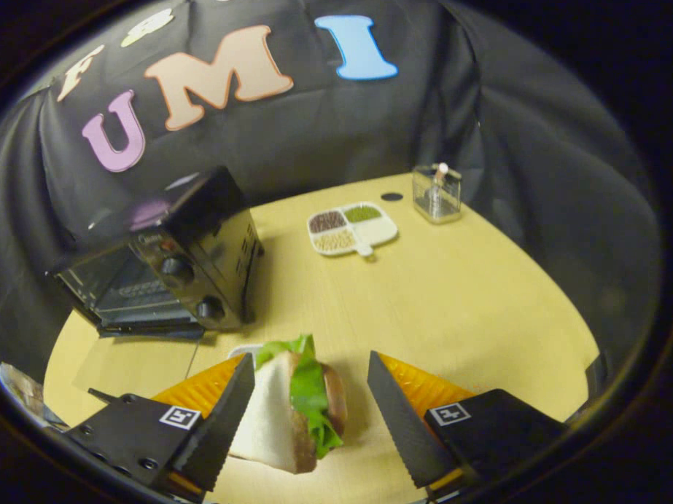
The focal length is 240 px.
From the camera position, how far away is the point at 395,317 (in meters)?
0.271

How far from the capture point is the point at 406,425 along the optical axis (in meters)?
0.069

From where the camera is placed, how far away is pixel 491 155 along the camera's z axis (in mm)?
603

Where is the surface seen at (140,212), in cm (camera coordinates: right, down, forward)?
(-24.4, -6.2, 22.3)

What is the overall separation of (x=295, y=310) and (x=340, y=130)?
0.531 metres

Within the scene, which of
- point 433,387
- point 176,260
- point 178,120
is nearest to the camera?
point 433,387

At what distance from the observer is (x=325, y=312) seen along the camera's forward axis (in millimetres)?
292

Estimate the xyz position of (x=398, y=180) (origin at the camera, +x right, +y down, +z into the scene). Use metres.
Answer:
(0.172, -0.226, 0.615)

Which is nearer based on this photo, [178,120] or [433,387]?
[433,387]

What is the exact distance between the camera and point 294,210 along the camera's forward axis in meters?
0.551

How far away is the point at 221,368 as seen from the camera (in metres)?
0.108

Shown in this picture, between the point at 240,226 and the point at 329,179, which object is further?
the point at 329,179

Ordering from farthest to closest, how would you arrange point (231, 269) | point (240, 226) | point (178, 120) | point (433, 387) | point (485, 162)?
point (485, 162), point (178, 120), point (240, 226), point (231, 269), point (433, 387)

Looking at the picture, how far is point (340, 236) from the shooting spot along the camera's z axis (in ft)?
1.331

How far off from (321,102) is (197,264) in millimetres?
553

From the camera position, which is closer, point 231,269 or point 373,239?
point 231,269

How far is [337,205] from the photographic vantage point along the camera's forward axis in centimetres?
53.6

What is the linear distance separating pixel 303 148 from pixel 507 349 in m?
0.651

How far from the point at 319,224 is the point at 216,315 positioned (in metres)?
0.272

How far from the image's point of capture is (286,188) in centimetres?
65.1

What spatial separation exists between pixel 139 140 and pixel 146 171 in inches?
5.04

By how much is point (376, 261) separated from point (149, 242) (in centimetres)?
29.8

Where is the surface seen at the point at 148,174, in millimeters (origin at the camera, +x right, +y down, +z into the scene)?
(-580, -294, 541)
